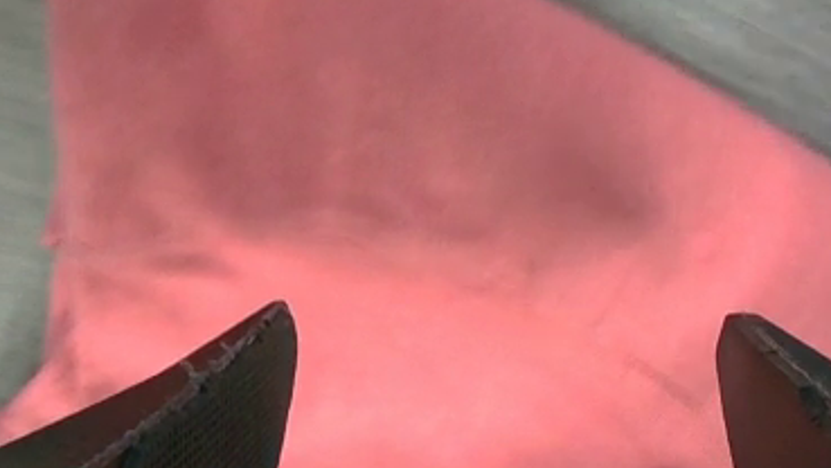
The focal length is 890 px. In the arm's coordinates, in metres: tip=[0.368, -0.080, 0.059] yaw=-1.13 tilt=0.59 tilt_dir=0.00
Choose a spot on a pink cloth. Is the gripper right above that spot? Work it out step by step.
Pink cloth: at (510, 223)
Spot straight below the gripper: (465, 247)
Offset right in the picture: about 0.009 m
Offset up in the picture: about 0.005 m
Picture right, in the arm's axes = (cos(yaw), sin(yaw)) = (cos(-1.13), sin(-1.13)) = (0.427, -0.904)
Picture up, in the arm's axes = (-sin(yaw), cos(yaw)) = (0.904, 0.427)
Move = offset right * picture right + offset up * picture up = 0.009 * (0.427, -0.904) + 0.005 * (0.904, 0.427) = (0.008, -0.006) m
New position = tip + move = (0.368, -0.080) + (0.008, -0.006) = (0.376, -0.086) m
Length of the move = sqrt(0.008^2 + (-0.006)^2) = 0.010 m
Lined up (within 0.02 m)? 0.010 < 0.02, so yes
